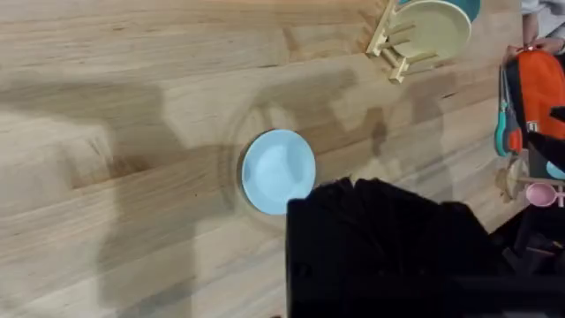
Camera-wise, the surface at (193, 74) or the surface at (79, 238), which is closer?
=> The surface at (79, 238) is nearer the lens.
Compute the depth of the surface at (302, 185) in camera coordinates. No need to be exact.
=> Its depth is about 45 centimeters.
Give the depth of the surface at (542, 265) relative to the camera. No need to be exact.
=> Estimated at 133 centimeters.
